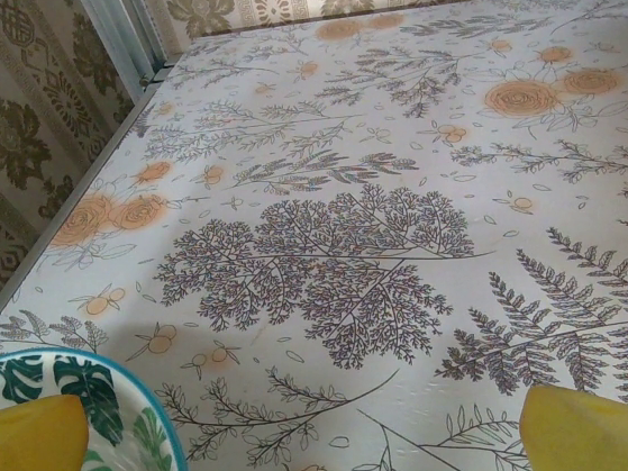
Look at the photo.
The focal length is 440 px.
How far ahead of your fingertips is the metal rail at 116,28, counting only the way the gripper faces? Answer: 40.2 centimetres
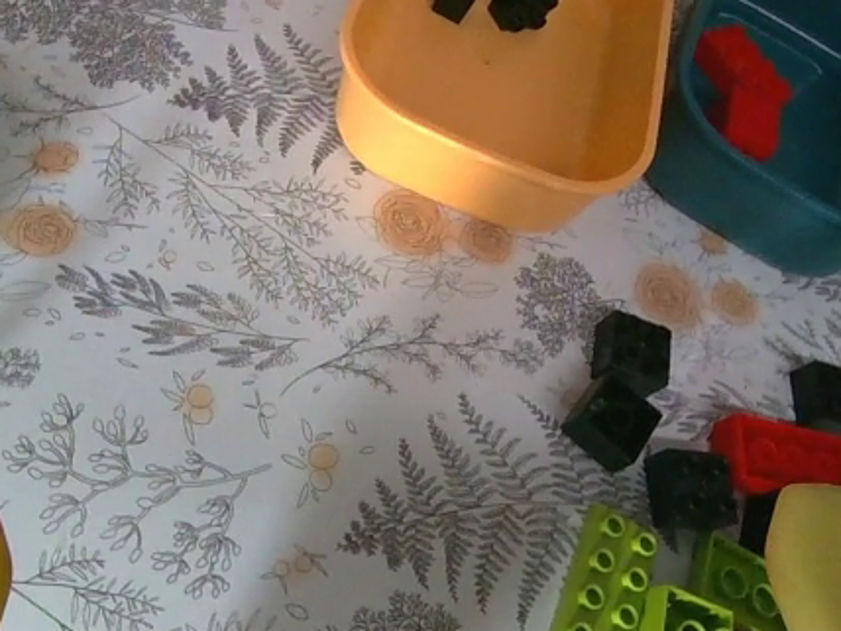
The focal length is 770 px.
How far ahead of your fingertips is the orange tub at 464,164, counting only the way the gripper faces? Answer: 26.4 centimetres
